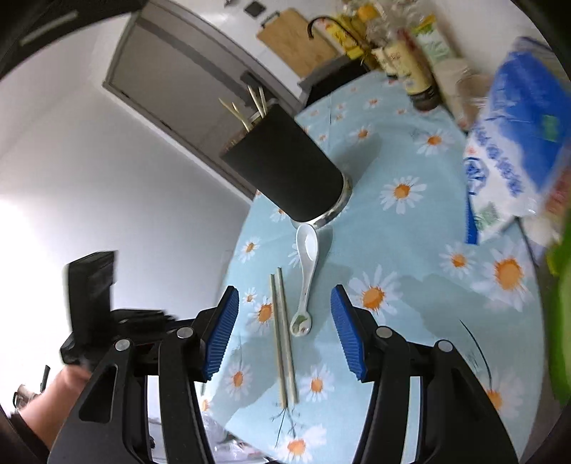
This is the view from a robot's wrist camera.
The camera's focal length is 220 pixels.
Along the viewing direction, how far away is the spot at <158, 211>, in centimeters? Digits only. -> 136.7
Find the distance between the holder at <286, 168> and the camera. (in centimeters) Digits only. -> 25.9
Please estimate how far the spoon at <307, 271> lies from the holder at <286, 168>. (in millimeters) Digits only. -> 133
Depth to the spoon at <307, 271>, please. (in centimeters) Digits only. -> 27.8
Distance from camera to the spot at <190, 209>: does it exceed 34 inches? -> yes
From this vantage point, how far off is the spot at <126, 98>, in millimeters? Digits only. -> 1140
